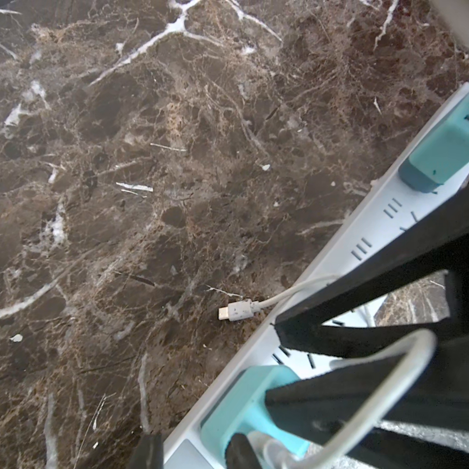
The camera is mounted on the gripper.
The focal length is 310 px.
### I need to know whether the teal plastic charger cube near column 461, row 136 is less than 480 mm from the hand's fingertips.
Yes.

